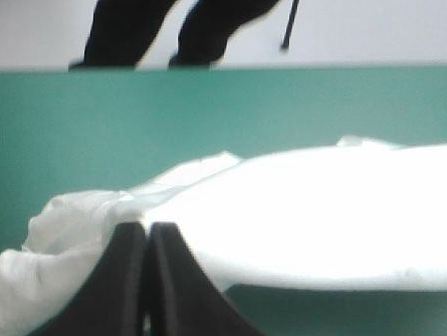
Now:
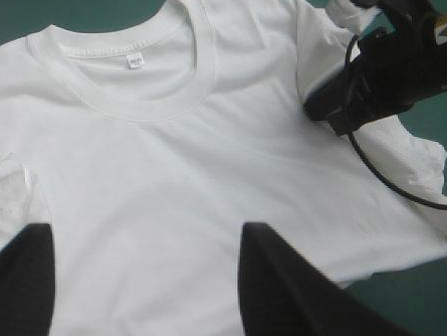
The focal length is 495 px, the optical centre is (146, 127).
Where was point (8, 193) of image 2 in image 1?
out of view
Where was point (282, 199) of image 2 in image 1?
out of view
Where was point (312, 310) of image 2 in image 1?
on the gripper
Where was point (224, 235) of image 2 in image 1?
out of view
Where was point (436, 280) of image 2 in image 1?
out of view
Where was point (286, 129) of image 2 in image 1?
out of view
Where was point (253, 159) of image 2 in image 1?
out of view
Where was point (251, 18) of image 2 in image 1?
out of view
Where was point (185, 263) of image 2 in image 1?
out of view
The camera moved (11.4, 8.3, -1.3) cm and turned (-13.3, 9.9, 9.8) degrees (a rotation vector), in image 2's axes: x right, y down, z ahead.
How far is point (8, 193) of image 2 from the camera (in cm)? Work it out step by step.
Same point in image 1: out of view, so can't triangulate
Depth by eye ≈ 39.3 cm
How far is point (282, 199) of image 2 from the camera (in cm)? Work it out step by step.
Same point in image 1: out of view, so can't triangulate
Depth by eye ≈ 47.4 cm
